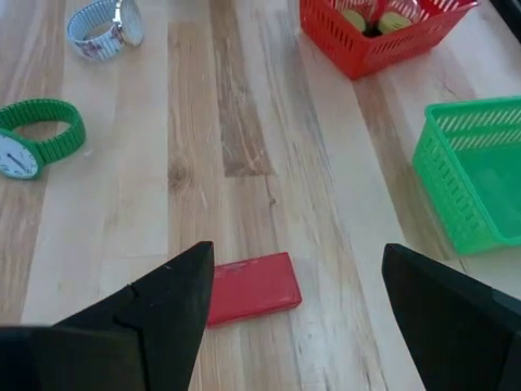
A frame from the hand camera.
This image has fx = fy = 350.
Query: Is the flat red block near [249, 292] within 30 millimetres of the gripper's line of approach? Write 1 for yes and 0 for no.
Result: 0
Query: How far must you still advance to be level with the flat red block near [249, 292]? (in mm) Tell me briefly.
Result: Estimated 90 millimetres.
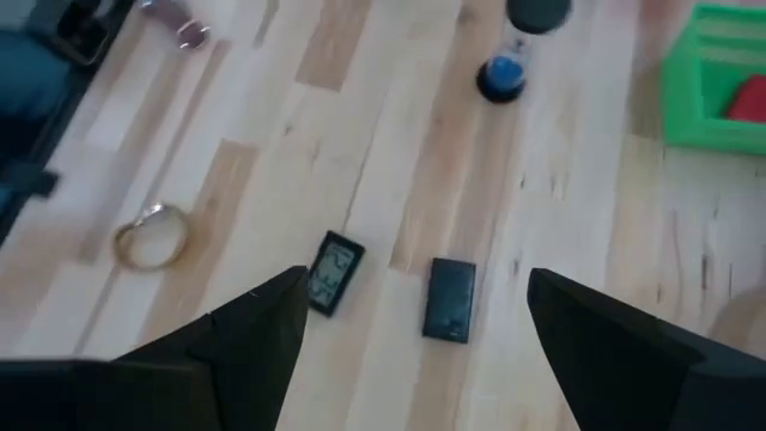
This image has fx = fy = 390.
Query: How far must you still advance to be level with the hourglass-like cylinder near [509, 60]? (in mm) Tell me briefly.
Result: Estimated 277 millimetres.
